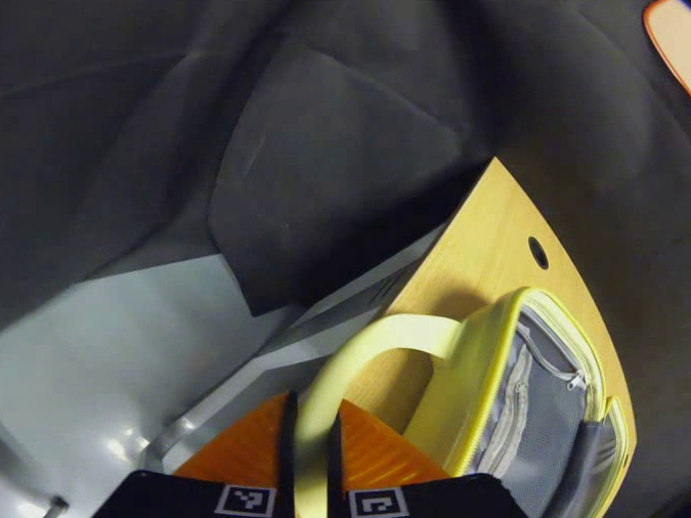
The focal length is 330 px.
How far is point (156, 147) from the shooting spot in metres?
0.464

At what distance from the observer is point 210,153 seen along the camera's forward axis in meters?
0.586

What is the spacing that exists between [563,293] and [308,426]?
1.714 ft

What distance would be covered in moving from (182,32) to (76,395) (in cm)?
100.2

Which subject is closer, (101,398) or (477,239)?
(477,239)

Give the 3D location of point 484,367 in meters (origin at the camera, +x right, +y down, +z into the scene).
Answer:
(0.075, 0.064, 0.155)

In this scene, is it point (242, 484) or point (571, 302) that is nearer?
point (242, 484)

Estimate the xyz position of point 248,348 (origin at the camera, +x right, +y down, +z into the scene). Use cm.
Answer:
(-29.2, 31.2, 93.3)

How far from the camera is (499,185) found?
46.9 centimetres

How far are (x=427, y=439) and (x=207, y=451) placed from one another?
0.116 meters

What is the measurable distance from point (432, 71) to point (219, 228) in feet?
2.123

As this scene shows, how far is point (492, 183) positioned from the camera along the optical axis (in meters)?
0.456

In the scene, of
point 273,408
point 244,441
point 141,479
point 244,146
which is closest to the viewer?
point 141,479

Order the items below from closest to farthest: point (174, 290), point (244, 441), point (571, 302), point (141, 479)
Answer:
point (141, 479) < point (244, 441) < point (571, 302) < point (174, 290)

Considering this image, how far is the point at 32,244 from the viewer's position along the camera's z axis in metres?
0.396

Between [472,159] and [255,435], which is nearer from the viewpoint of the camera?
[255,435]

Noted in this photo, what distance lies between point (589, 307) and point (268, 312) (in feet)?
2.913

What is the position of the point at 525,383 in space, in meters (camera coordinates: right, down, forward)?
(0.154, 0.117, 0.228)

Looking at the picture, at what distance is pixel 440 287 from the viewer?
261 mm

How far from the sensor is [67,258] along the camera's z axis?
0.519 m

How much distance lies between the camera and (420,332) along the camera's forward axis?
0.182 metres

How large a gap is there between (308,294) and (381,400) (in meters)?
0.744

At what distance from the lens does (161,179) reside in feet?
1.799
